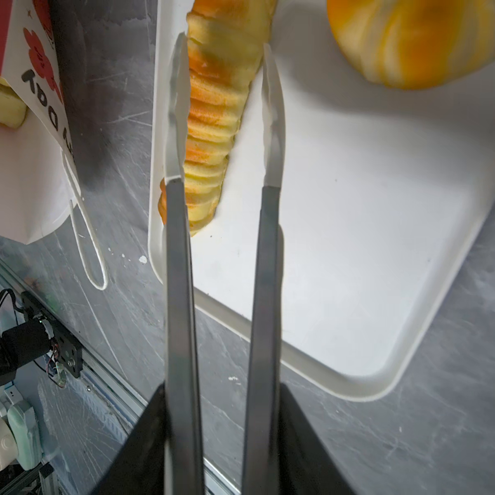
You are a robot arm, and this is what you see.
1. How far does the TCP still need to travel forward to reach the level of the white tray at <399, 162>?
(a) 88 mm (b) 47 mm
a
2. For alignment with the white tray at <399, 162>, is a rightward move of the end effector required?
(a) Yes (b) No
a
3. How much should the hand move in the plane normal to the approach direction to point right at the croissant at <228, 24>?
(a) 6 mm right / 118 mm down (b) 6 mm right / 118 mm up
b
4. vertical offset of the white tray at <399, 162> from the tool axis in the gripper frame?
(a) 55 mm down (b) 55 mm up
b
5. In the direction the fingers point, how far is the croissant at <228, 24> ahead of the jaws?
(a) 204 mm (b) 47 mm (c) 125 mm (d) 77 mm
c
